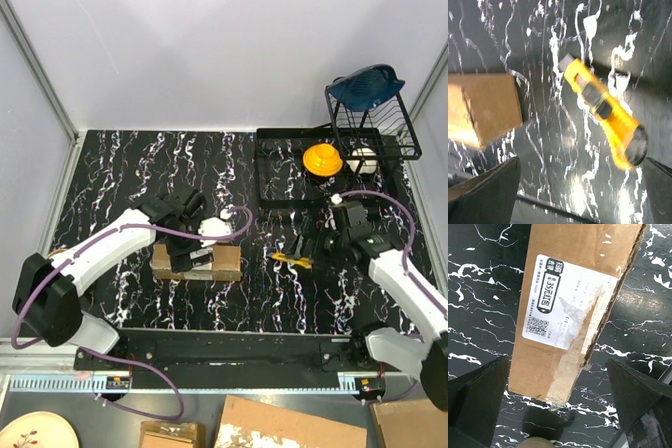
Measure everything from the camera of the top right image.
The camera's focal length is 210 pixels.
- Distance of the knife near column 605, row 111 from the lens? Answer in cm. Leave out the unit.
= 18.0
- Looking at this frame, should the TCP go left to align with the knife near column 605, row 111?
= No.
